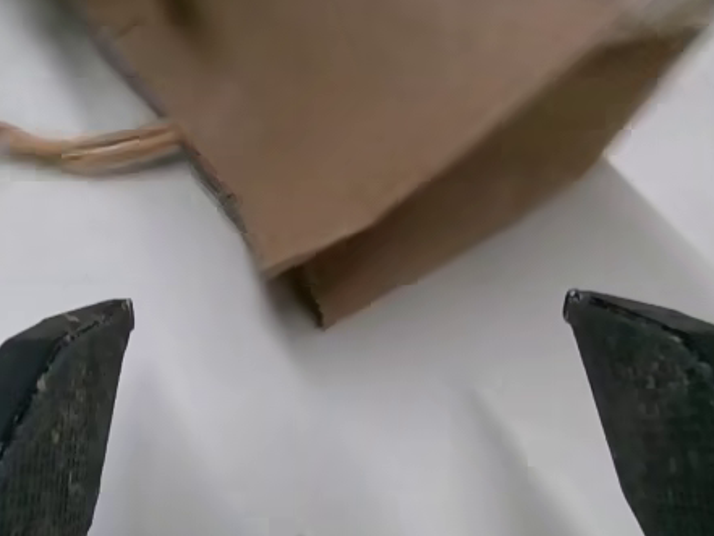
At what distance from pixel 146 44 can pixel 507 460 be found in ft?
0.46

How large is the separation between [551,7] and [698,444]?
0.273 feet

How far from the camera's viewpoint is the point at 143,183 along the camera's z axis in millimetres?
164

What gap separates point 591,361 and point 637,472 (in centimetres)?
1.8

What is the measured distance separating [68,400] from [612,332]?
74 millimetres

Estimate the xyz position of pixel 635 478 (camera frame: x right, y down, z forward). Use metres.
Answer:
(0.036, 0.028, 0.088)

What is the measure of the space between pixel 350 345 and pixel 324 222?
0.133ft

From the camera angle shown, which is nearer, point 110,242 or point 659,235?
point 110,242

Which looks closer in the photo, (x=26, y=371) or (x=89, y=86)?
(x=26, y=371)

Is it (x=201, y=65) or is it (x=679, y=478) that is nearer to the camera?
(x=679, y=478)

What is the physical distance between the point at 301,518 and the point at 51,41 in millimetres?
151

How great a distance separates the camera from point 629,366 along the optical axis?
0.09 meters

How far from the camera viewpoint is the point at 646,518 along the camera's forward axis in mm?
86

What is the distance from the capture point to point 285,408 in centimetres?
14.4

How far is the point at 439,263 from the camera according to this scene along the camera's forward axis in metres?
0.17

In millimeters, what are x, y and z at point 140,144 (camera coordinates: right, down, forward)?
(-57, -33, 163)

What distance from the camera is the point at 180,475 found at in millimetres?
129

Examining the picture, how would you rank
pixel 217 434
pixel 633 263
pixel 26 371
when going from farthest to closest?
pixel 633 263 > pixel 217 434 > pixel 26 371

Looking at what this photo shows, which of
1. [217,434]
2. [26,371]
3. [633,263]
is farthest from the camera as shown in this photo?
[633,263]

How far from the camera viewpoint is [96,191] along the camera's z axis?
159mm

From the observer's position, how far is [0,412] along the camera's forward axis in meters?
0.06

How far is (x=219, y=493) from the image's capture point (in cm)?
13.0

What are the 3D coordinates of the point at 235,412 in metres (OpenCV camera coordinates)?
(-0.027, 0.032, 0.140)
